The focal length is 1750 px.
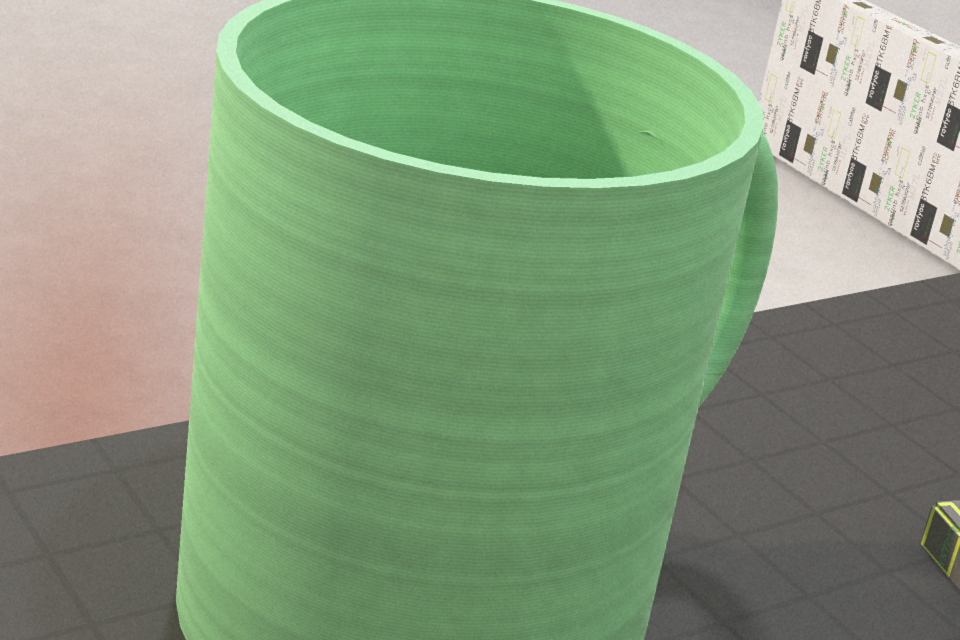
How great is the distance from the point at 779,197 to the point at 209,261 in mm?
2501

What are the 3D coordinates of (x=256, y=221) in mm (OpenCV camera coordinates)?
(-34, -15, 264)

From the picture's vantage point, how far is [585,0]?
3.481 metres

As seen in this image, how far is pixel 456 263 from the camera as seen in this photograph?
25.1 centimetres

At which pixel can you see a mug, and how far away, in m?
(458, 317), 0.255 m

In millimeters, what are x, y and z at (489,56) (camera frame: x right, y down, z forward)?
(2, -49, 326)

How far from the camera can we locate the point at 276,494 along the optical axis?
0.280 meters

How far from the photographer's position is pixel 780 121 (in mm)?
2844

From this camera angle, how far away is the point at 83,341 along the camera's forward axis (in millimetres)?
2040

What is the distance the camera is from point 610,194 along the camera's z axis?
0.818ft

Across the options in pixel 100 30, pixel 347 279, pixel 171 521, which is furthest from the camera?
pixel 100 30

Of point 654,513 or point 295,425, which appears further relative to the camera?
point 654,513

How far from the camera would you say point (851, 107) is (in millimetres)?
2705

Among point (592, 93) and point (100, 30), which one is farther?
point (100, 30)

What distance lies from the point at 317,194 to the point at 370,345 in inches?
0.94

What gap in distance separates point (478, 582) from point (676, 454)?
0.135 ft

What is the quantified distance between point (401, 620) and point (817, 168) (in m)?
2.583

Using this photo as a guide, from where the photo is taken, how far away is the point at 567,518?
277mm
